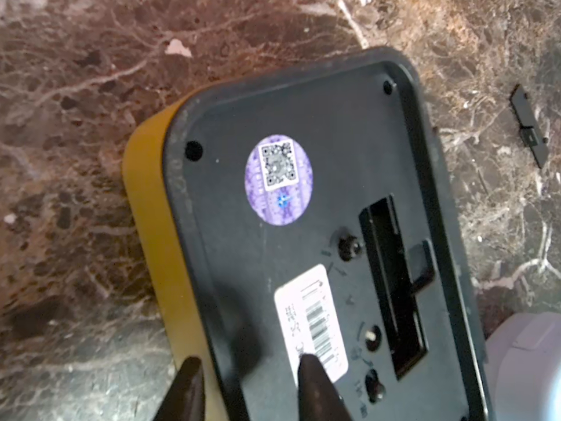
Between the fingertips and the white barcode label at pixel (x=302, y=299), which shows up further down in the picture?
In the picture, the fingertips appear further down.
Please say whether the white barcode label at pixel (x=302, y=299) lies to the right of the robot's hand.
yes
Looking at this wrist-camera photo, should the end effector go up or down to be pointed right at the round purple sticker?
For the fingers to point right at the round purple sticker, the wrist-cam view says move up.
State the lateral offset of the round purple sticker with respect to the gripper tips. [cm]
The left/right displacement of the round purple sticker relative to the tool tip is 0.9cm right.
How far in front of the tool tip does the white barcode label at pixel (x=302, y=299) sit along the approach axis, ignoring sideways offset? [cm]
The forward offset of the white barcode label at pixel (x=302, y=299) from the gripper's fingertips along the gripper's axis is 1.9cm.
